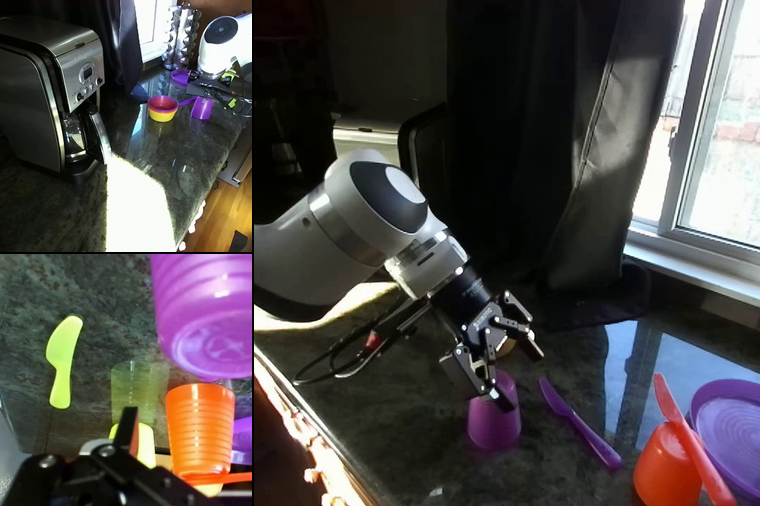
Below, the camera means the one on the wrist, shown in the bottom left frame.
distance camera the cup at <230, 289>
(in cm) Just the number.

10.1

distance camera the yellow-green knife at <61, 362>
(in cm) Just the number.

31.2

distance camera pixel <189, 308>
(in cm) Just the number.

10.8

